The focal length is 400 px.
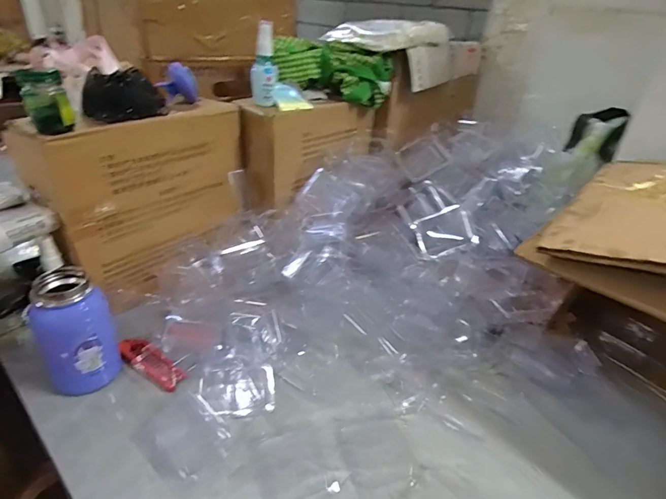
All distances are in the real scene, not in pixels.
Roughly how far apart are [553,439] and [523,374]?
0.092 m

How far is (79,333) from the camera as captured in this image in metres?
0.439

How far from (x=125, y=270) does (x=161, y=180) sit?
142 mm

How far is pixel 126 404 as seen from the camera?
47.4cm

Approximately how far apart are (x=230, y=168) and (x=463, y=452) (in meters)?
0.524

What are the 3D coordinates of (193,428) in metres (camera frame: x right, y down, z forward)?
(-0.156, 0.201, 0.450)

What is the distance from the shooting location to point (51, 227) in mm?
512

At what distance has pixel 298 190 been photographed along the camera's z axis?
28.27 inches

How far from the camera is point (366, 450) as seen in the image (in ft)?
1.466

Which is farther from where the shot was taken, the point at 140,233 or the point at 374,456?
the point at 140,233

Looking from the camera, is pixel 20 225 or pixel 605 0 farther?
pixel 605 0

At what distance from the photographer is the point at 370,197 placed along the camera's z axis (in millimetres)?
684

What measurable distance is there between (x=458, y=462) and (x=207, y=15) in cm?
82.3

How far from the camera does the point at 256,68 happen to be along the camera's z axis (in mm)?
629

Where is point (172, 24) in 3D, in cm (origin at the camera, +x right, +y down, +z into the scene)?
(-28.4, -39.9, 71.4)

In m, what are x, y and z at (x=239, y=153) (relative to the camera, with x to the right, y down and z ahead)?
(-0.155, -0.159, 0.667)

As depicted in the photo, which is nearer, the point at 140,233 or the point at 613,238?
the point at 613,238

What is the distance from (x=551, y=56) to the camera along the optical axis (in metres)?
0.881

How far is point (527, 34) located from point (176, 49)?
29.47 inches

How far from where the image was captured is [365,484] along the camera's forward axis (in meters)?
0.415

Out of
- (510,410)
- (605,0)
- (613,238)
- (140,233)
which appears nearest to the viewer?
(613,238)

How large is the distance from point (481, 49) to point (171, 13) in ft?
2.323

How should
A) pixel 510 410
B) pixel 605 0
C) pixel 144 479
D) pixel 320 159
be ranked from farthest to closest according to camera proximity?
pixel 605 0 → pixel 320 159 → pixel 510 410 → pixel 144 479
